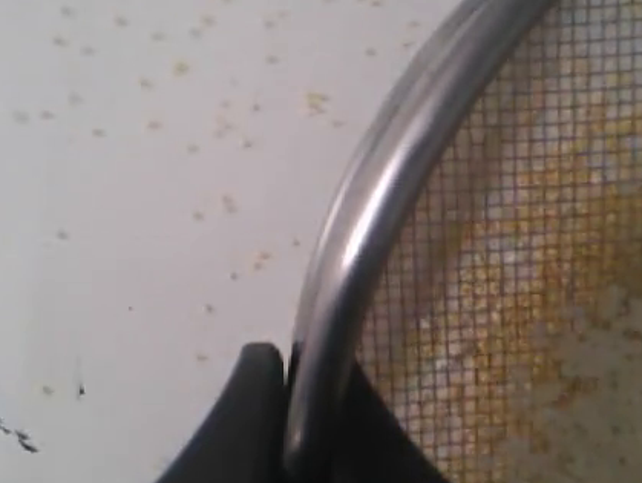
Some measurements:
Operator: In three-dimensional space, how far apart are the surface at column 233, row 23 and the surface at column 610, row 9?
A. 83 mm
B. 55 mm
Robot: A.
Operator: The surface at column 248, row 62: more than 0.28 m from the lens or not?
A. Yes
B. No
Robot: B.
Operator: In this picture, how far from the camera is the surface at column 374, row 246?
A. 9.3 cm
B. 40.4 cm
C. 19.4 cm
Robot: A.
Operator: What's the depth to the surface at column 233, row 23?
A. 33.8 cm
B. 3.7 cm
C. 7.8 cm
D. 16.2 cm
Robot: D.
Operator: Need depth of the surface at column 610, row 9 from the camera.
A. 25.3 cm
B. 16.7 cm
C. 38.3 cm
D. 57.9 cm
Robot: B.
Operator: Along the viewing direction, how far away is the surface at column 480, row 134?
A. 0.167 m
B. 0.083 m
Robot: A.
